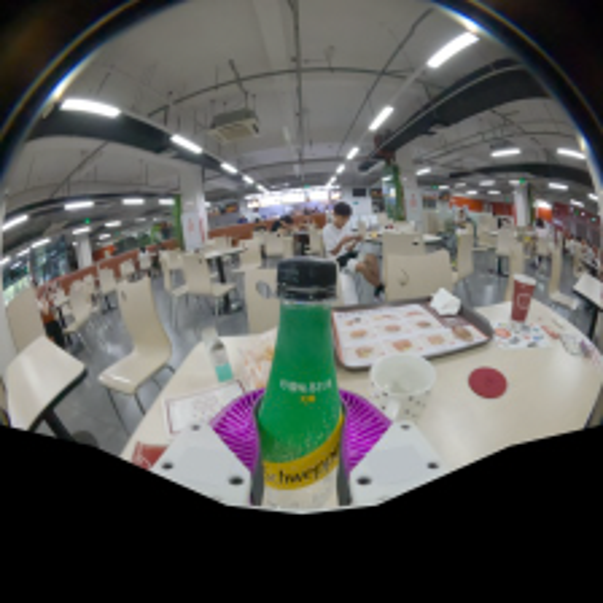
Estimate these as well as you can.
Say the depth of the green bottle at [302, 378]. (in centimetres)
Answer: Roughly 9 cm from the viewpoint.
How far off is the tray at [410, 335] from whoever took this picture in centimetres?
Answer: 50 cm or so.
Which of the yellow label at [305, 458] and the pale chair at [141, 335] is the camera farther from?
Answer: The pale chair sits farther back.
The person at [340, 227] from the tray at [410, 335], distance in centimetres?
Answer: The distance is about 212 cm.
What's the length of the vector from the green bottle at [302, 378] to the yellow label at [305, 458] in centimetres?
Answer: Around 4 cm.
Tell me: pixel [475, 300] or pixel [154, 162], which is nearer the camera?
Answer: It looks like pixel [475, 300] is nearer.
